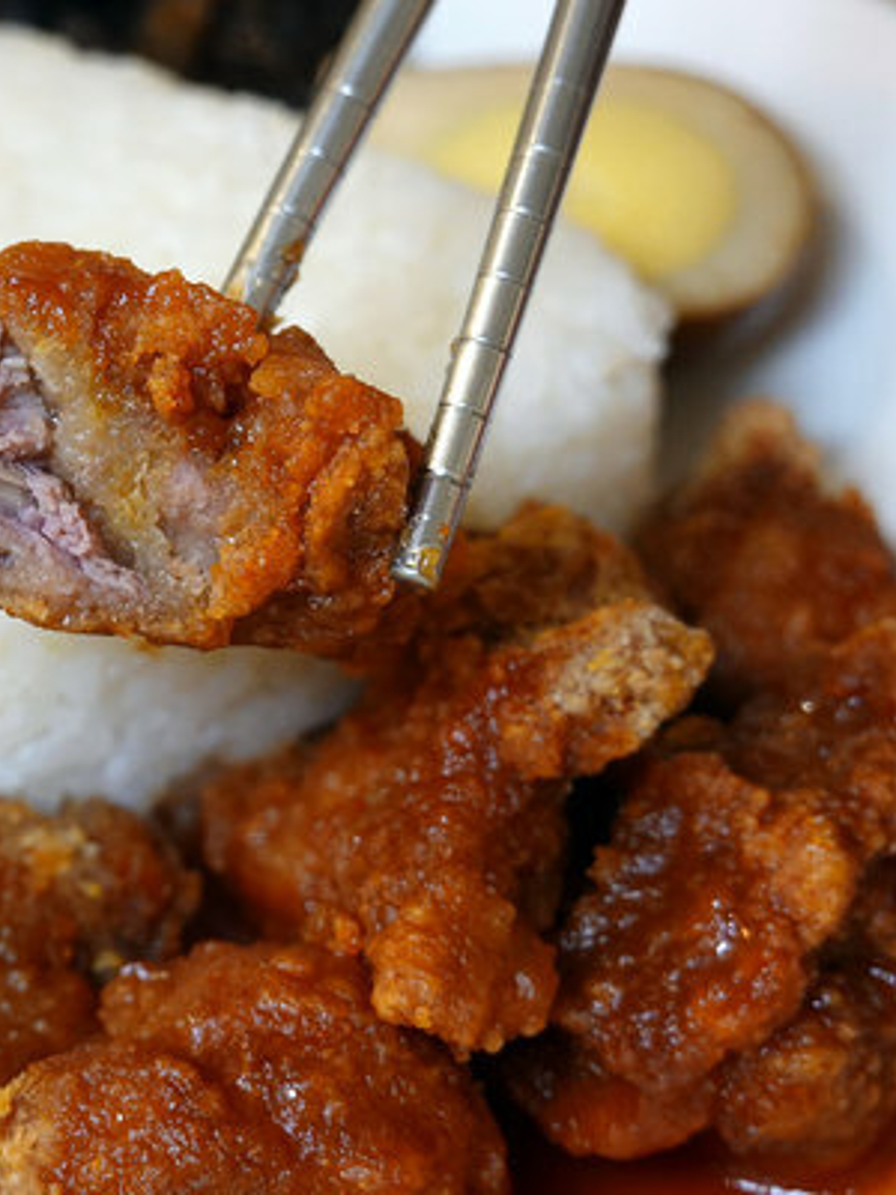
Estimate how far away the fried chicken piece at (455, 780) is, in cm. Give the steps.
Endpoints: (265, 932), (642, 570)
Real size ≈ 5.3 cm
Apparent size = √((642 - 265)² + (932 - 570)²) = 523 px
Focal length ≈ 3570 px
Distance from the camera = focal length × real size / apparent size = 3570 × 5.3 / 523 = 36.2 cm
